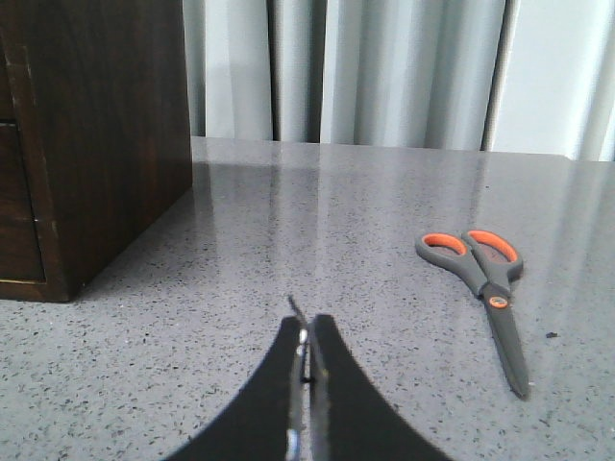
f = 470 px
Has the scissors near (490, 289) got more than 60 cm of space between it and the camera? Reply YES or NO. NO
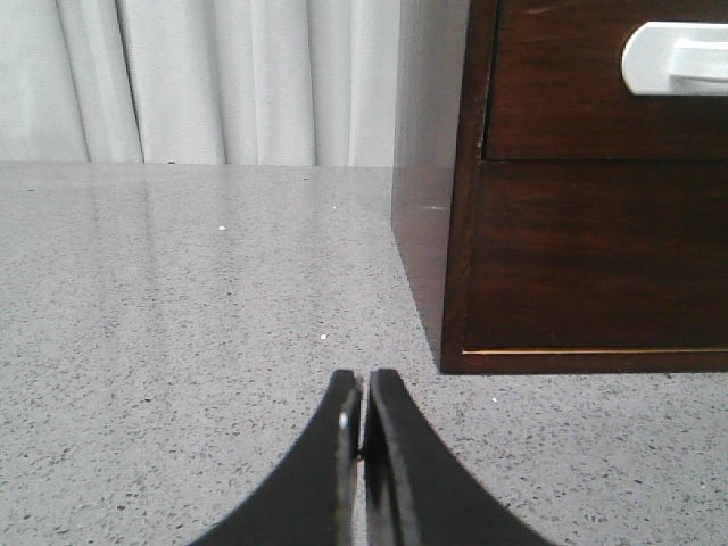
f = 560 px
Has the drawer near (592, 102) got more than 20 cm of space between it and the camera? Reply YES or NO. YES
